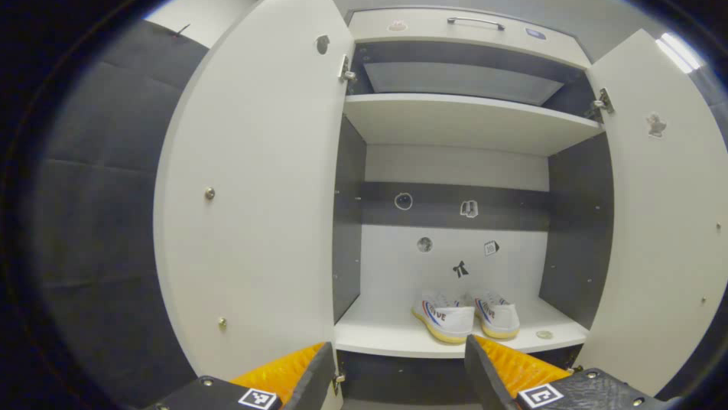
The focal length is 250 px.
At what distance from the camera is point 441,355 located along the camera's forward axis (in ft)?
1.141

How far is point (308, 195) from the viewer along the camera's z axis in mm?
307

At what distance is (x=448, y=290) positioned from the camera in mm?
626

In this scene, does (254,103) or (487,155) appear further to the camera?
(487,155)

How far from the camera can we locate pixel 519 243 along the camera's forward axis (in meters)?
0.579

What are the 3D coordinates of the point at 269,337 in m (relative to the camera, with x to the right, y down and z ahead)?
(-0.104, 0.151, 0.205)

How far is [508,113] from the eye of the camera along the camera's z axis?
38.5cm

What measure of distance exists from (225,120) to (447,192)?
585mm

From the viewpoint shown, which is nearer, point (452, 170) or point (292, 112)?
point (292, 112)

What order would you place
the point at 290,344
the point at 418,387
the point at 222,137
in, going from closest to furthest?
the point at 222,137, the point at 290,344, the point at 418,387

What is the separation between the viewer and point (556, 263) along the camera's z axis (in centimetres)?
49.1

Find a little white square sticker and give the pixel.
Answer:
(259,398)

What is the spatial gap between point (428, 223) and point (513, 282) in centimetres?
32.9

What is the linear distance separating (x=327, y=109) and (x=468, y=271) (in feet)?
1.902

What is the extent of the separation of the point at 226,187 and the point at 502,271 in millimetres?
693

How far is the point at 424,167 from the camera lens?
651 millimetres

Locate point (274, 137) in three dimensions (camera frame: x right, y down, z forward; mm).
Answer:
(-89, -76, 223)

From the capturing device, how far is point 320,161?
33.4 centimetres
